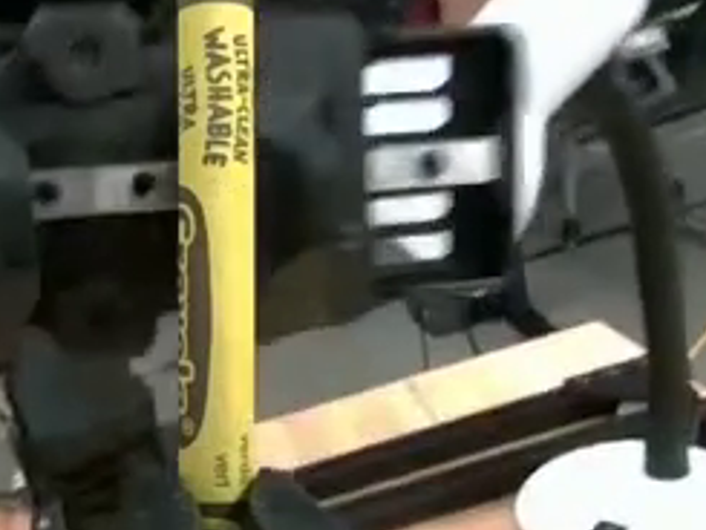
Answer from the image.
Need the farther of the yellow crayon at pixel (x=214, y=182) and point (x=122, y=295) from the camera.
Point (x=122, y=295).
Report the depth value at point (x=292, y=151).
0.177 meters.
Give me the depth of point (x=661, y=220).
0.506 meters.
